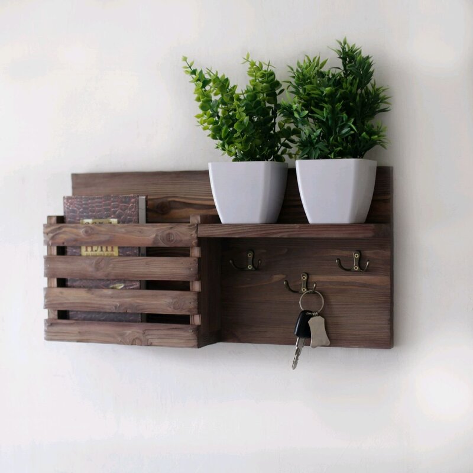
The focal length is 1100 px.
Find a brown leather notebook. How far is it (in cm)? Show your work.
Pixel: (97, 217)
Edges: (101, 196), (106, 320)
Apparent size = √((106 − 101)² + (320 − 196)²) = 124 px
Physical size ≈ 18.2 cm
Distance from the camera = focal length × physical size ÷ apparent size = 1100 × 18.2 ÷ 124 = 161.5 cm
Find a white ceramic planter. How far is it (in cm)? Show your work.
Pixel: (248, 190)
Edges: (211, 190), (284, 191)
Apparent size = √((284 − 211)² + (191 − 190)²) = 73 px
Physical size ≈ 10.0 cm
Distance from the camera = focal length × physical size ÷ apparent size = 1100 × 10.0 ÷ 73 = 150.7 cm
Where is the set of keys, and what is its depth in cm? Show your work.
Pixel: (310, 328)
Edges: (294, 369), (316, 291)
Apparent size = √((316 − 294)² + (369 − 291)²) = 81 px
Physical size ≈ 11.4 cm
Distance from the camera = focal length × physical size ÷ apparent size = 1100 × 11.4 ÷ 81 = 154.8 cm
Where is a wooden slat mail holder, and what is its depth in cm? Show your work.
Pixel: (128, 298)
Edges: (45, 270), (206, 298)
Apparent size = √((206 − 45)² + (298 − 270)²) = 163 px
Physical size ≈ 23.4 cm
Distance from the camera = focal length × physical size ÷ apparent size = 1100 × 23.4 ÷ 163 = 157.9 cm
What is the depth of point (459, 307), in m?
1.529
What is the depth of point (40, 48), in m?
1.730
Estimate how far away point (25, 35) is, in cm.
173.7
